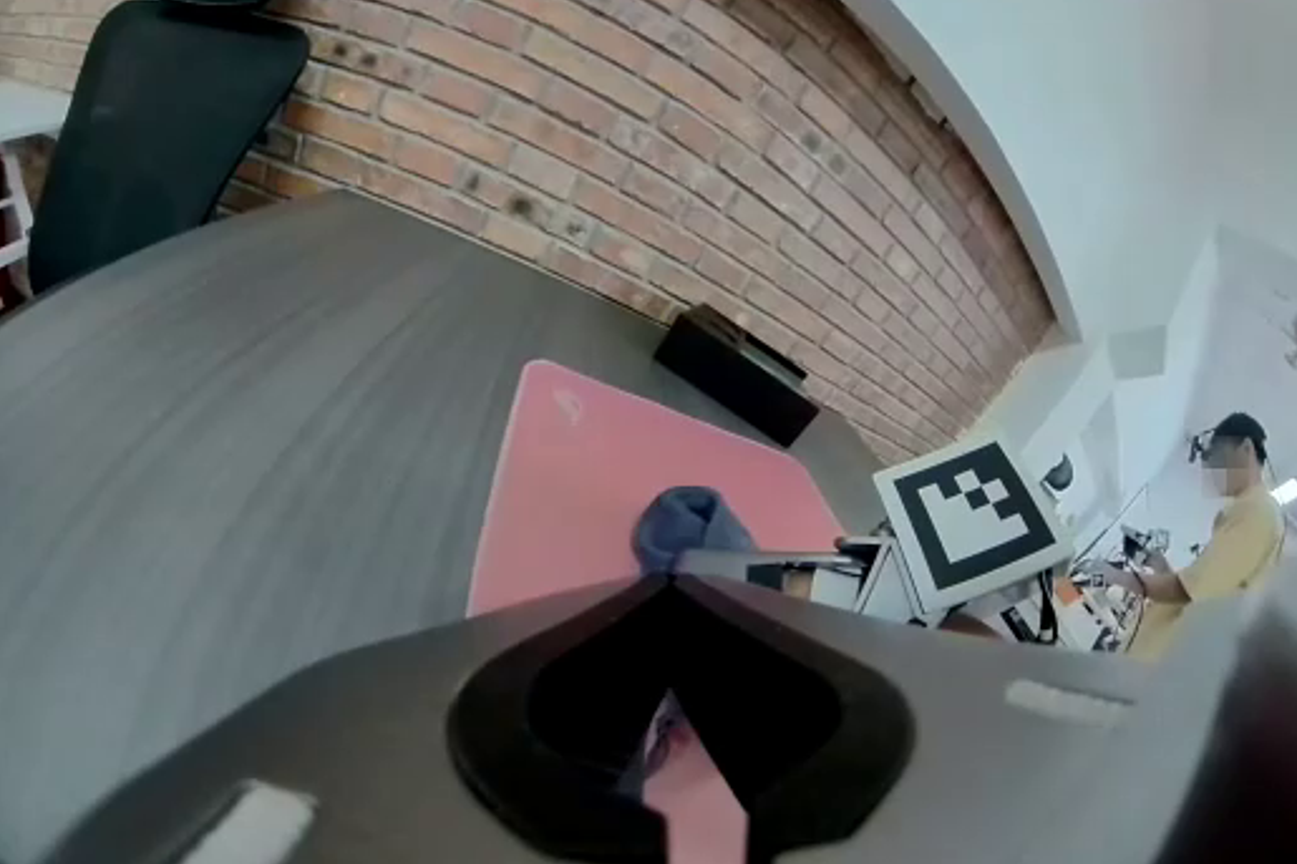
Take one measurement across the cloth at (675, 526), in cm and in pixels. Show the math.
Actual size ≈ 6.6 cm
Opposite edges: (632, 540), (728, 511)
Apparent size = √((728 - 632)² + (540 - 511)²) = 100 px
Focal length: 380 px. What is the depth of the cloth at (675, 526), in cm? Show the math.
Distance = focal length × actual size / apparent size = 380 × 6.6 / 100 = 25.1 cm
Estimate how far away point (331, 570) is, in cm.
13.6
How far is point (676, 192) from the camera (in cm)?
60.7
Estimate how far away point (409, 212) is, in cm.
52.9
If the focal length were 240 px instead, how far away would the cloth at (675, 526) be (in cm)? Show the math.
Distance = focal length × actual size / apparent size = 240 × 6.6 / 100 = 15.8 cm
